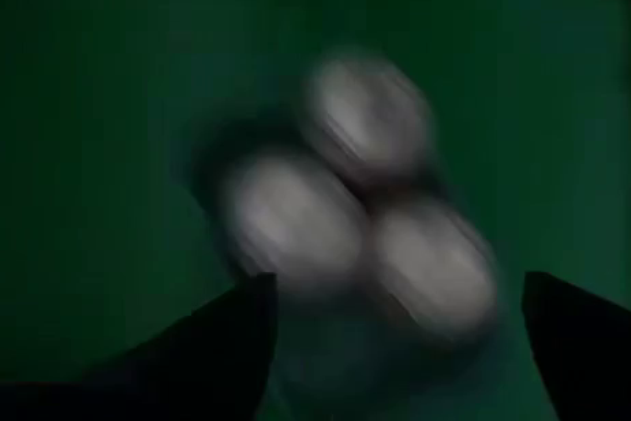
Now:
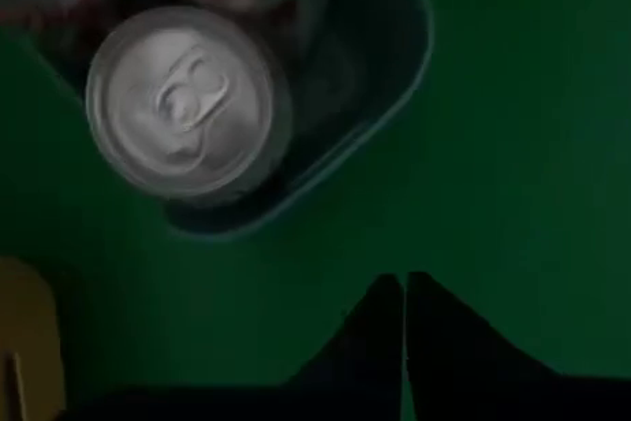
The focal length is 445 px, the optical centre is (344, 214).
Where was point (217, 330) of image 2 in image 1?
out of view
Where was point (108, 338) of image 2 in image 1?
out of view
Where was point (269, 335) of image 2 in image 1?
out of view
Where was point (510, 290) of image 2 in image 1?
out of view
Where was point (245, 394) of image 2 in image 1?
on the gripper
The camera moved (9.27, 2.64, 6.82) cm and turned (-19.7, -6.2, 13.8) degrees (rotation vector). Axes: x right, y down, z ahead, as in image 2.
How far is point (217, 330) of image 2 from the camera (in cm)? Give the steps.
Match in image 1: out of view, so can't triangulate
Estimated depth: about 27.6 cm
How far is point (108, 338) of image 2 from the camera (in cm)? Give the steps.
Match in image 1: out of view, so can't triangulate
Estimated depth: about 26.9 cm
